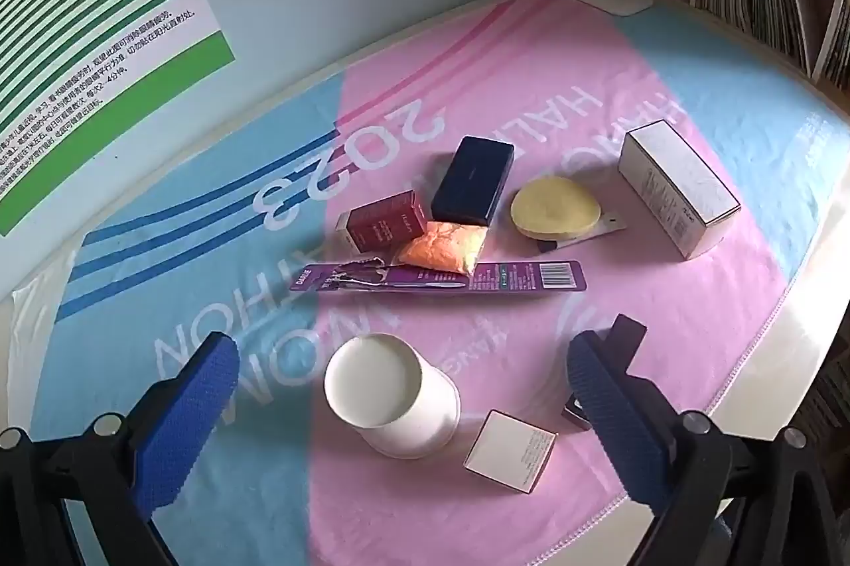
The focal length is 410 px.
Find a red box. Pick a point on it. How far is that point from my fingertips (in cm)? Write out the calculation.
Where the fingertips would meet: pixel (402, 337), depth ≈ 13.1 cm
Red box: pixel (382, 221), depth ≈ 31.9 cm
Ahead = object depth - fingertip depth = 31.9 - 13.1 = 18.8 cm
Right of the fingertips ≈ -1.6 cm
Down from the fingertips ≈ -4.2 cm
Straight-line distance = sqrt(ahead^2 + right^2 + down^2) = sqrt(18.8^2 + (-1.6)^2 + (-4.2)^2) = 19.3 cm
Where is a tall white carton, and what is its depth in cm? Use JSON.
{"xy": [677, 187], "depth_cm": 26.1}
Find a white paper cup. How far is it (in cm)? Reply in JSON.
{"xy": [395, 396], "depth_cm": 19.0}
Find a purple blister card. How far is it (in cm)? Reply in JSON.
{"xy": [442, 278], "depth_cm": 30.5}
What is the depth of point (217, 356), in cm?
9.9
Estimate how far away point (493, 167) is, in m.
0.350
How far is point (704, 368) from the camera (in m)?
0.224
